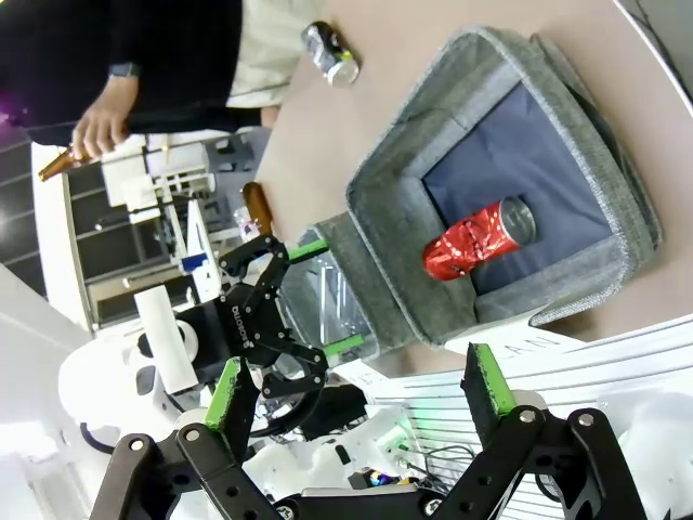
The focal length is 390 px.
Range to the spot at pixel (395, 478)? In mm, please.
1033 millimetres.
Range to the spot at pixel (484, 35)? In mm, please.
234 millimetres.
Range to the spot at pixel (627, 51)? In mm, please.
224 millimetres.
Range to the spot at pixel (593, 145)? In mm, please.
219 millimetres.
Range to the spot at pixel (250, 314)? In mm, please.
343 millimetres.
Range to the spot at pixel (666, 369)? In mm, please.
372 millimetres.
